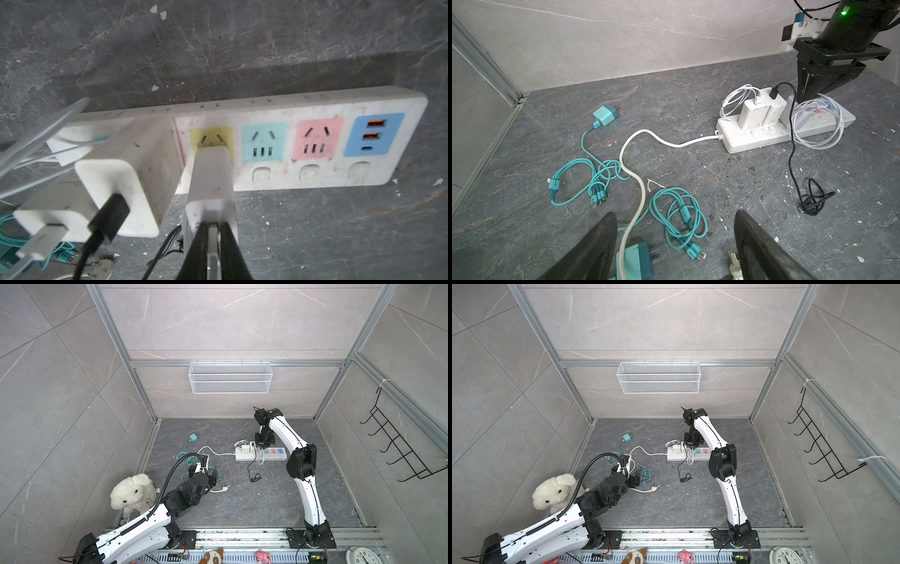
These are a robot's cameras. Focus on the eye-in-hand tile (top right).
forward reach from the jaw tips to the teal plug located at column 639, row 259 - 2.2 in.
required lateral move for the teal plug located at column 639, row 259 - Left.
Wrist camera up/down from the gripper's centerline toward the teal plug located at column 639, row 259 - Down.
